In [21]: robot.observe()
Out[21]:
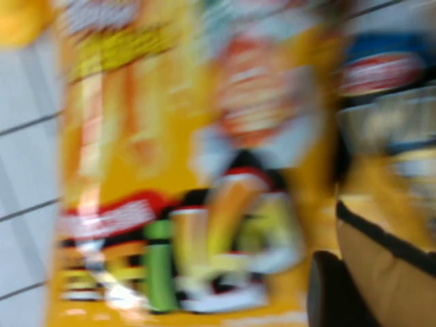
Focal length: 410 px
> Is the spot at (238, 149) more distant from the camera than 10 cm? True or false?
true
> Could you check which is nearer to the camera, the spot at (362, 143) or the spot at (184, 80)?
the spot at (184, 80)
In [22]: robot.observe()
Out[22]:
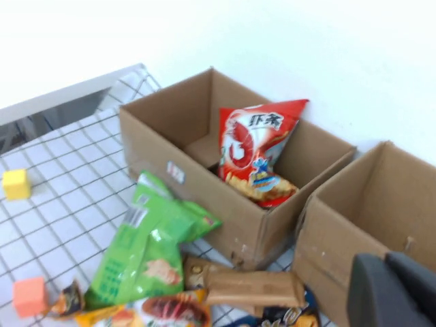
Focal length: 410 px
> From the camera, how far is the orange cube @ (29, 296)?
51.8 cm
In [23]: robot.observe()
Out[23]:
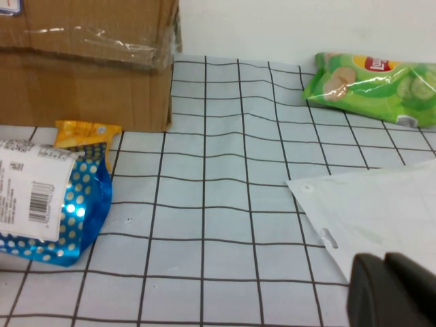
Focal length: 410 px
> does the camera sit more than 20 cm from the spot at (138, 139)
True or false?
true
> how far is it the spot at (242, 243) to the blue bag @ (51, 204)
17.3 cm
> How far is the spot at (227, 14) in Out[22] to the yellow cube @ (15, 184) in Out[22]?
43.9 cm
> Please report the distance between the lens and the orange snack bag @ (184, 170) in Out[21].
18.9 cm
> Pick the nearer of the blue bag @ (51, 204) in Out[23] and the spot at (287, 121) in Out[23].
the blue bag @ (51, 204) in Out[23]
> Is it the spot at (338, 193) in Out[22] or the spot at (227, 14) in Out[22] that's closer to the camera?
the spot at (338, 193) in Out[22]
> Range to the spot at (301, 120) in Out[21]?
19.7 cm
